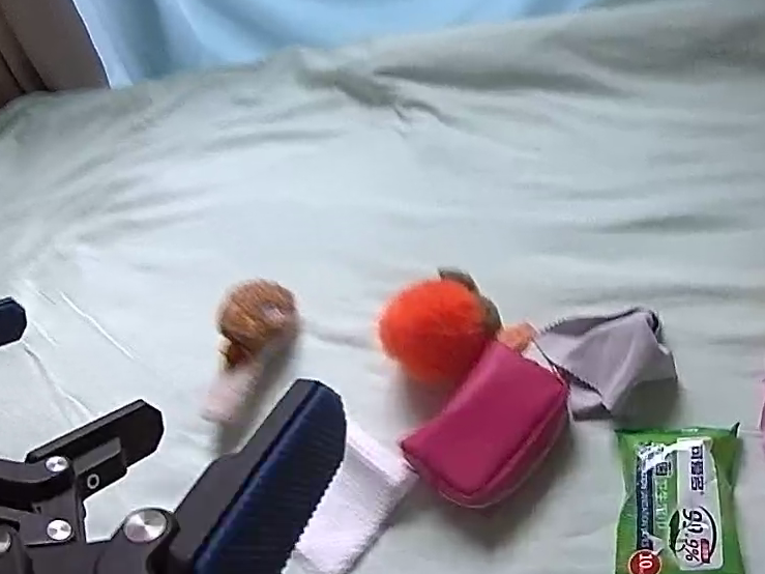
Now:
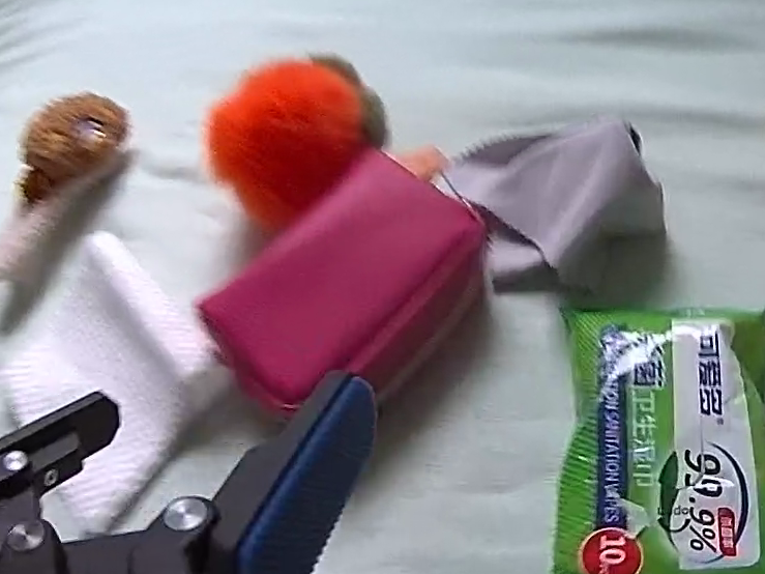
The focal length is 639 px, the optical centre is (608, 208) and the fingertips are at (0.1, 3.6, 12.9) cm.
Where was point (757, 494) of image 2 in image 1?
[721, 531]
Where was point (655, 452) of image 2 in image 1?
[667, 511]
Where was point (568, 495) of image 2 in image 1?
[622, 534]
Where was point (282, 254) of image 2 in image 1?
[453, 410]
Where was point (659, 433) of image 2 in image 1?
[669, 500]
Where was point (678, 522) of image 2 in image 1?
[679, 546]
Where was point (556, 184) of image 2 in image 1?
[608, 355]
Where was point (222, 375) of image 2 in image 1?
[413, 479]
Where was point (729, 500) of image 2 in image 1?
[706, 535]
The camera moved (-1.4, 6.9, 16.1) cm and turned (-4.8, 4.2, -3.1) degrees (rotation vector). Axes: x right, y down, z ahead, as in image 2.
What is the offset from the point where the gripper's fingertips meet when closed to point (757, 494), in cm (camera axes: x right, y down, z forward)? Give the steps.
In image 1: (721, 531)
Lens distortion: large, but it has little effect on this depth
Corrected for the turn = (721, 531) rotated by (4.8, -4.2, 3.1) degrees = (655, 468)
Shift in x = 655 - 757 = -102 px
Pixels from centre = 655 - 608 = 47 px
Depth = (focal length · move right - pixels from centre · move ahead) / shift = (639 · (-1.4) - 47 · 16.1) / (-102) = (-894.6 - 756.7) / (-102) = -1651.3 / (-102) = 16.2 cm
Right of the camera ≈ 4.2 cm
Down from the camera ≈ 8.0 cm
From the fingertips = (right, down, depth) - fingertips = (4.2, 8.0, 16.2) - (0.1, 3.6, 12.9) = (4.1, 4.4, 3.3) cm
Between the fingers? no
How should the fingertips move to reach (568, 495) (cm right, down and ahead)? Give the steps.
In image 1: (622, 534)
Lens distortion: too large to triangulate
Depth by eye ≈ 17.2 cm
Right of the camera ≈ -1.2 cm
Down from the camera ≈ 8.3 cm
From the fingertips = (right, down, depth) - fingertips = (-1.2, 8.3, 17.2) - (0.1, 3.6, 12.9) = (-1.3, 4.7, 4.3) cm
Between the fingers? no
